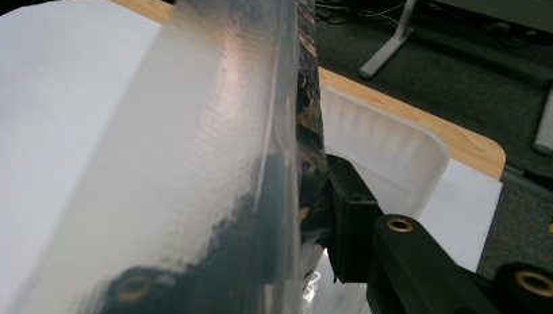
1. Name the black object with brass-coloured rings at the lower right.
It is part of a robotic or hand-held gripper.
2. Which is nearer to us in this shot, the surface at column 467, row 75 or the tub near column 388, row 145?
the tub near column 388, row 145
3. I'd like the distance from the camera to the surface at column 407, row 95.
roughly 134.5 cm
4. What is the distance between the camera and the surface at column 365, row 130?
roughly 27.0 cm
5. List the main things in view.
A black gripper, a clear plastic item with a dark, shiny part, a white tray, white paper, a wooden-edged table, and a dark carpeted floor with metal legs and cables are in view.
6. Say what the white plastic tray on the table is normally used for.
It is normally used for holding or carrying things.
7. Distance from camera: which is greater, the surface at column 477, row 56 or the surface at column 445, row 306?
the surface at column 477, row 56
